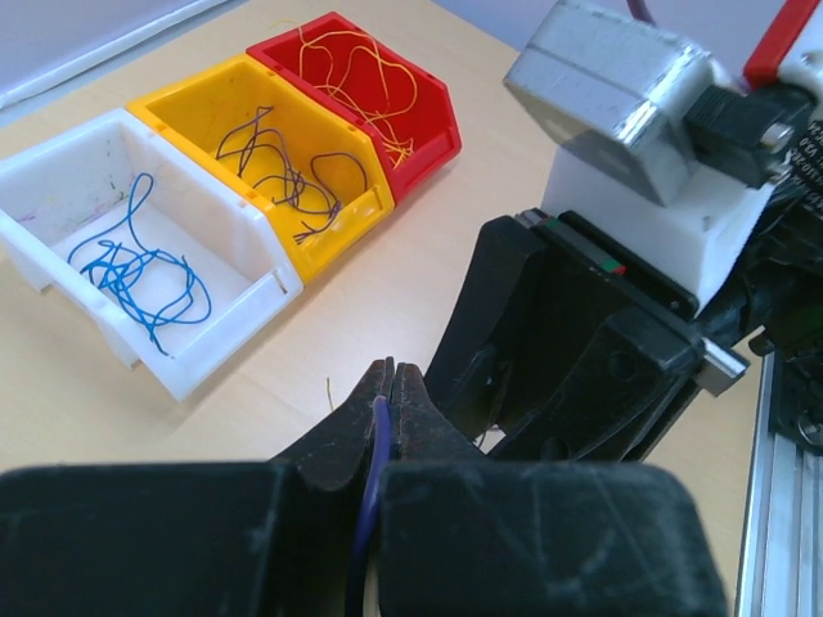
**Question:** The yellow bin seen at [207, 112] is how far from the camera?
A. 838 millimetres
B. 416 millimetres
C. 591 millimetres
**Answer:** B

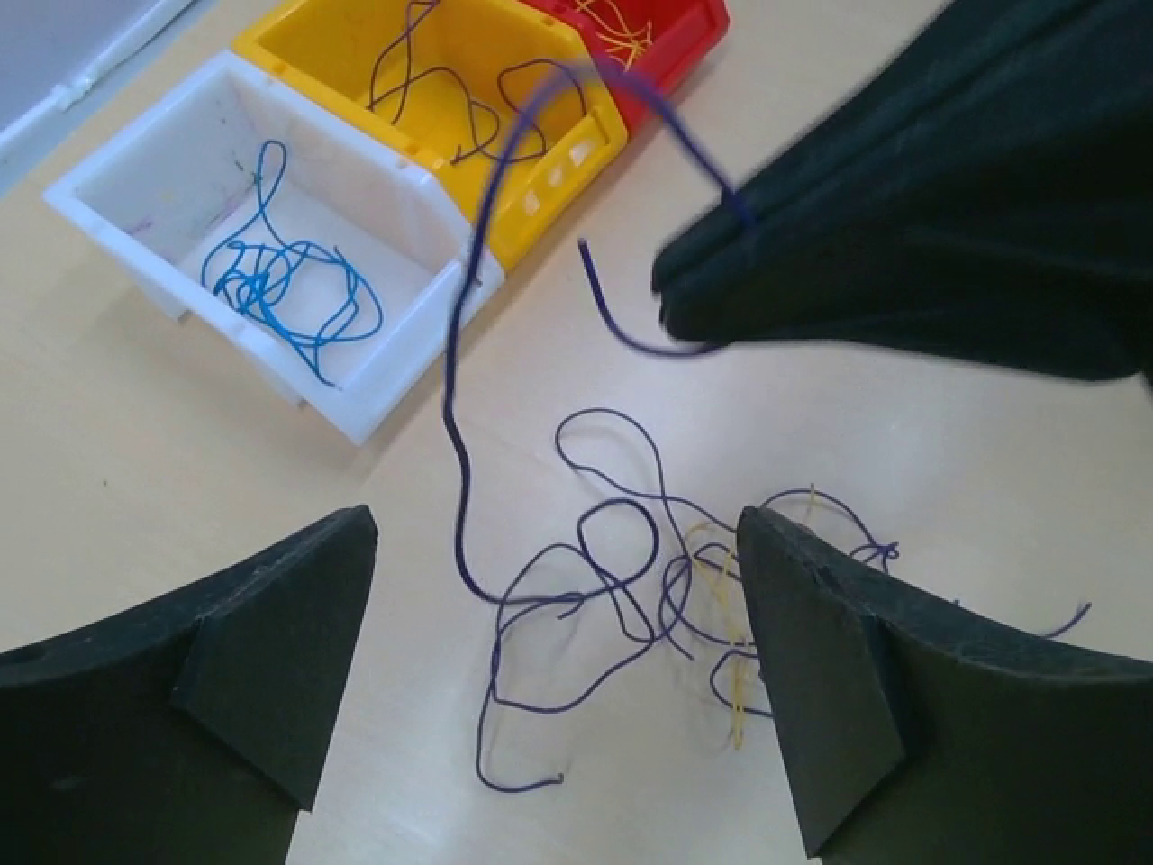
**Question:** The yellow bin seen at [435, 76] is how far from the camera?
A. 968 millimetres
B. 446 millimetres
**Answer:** B

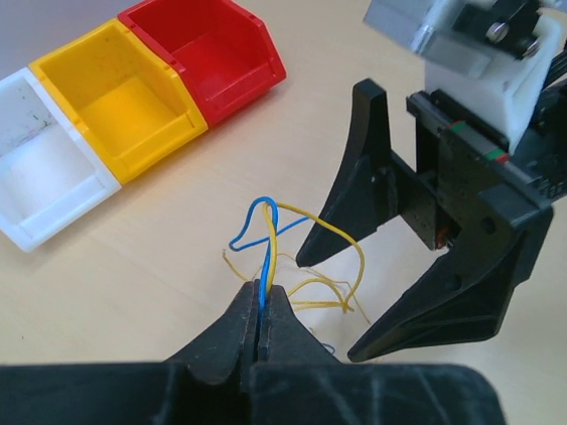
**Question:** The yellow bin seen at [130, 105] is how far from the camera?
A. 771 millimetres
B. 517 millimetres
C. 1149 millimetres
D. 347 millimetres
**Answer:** B

